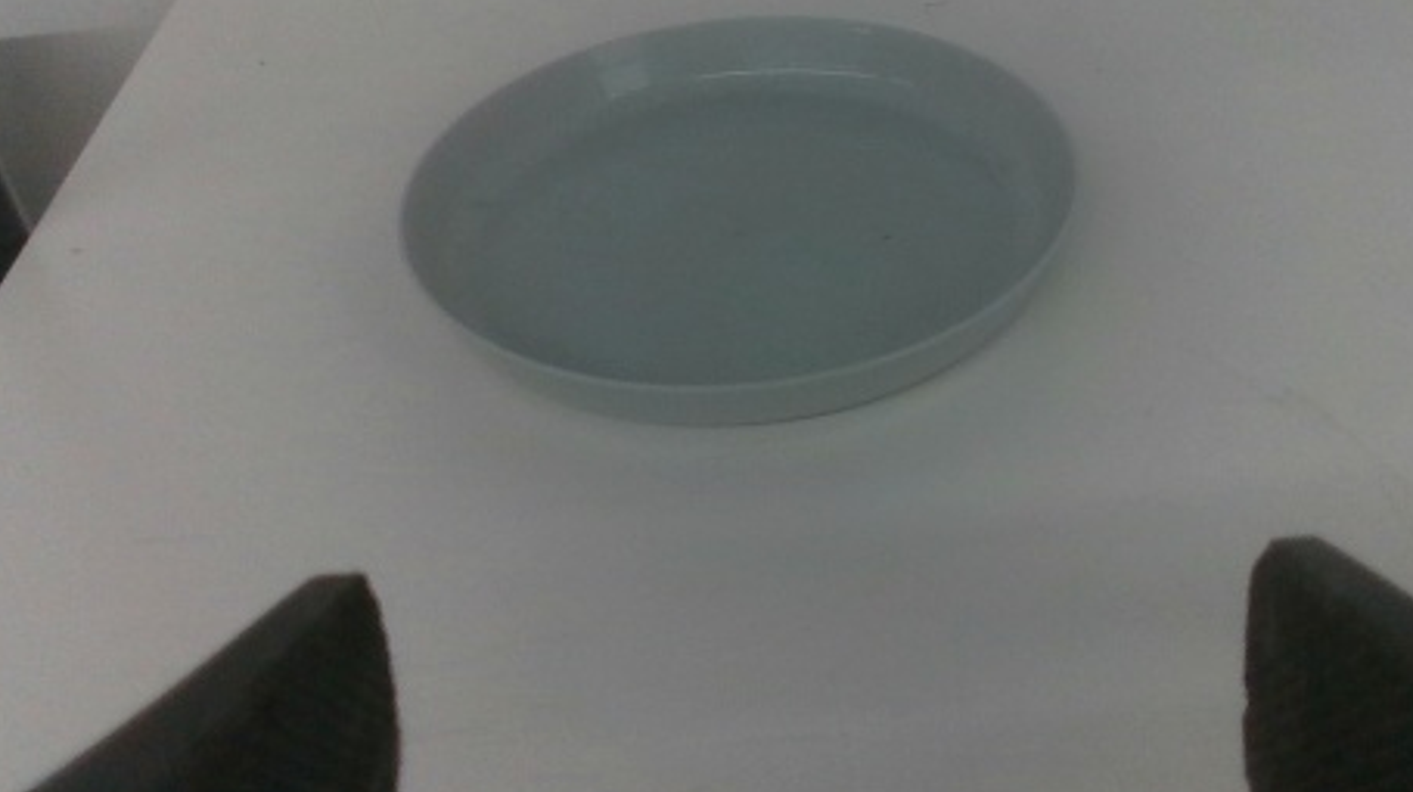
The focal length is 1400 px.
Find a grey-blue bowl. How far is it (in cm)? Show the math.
Pixel: (740, 215)
Edge pixels: (405, 222), (1063, 222)
Size in pixels = 1063 - 405 = 658 px
Real size ≈ 18.1 cm
Distance = focal length × real size / size in pixels = 1400 × 18.1 / 658 = 38.5 cm
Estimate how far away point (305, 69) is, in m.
0.509
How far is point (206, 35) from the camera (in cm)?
53.8
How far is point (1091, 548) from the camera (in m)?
0.297
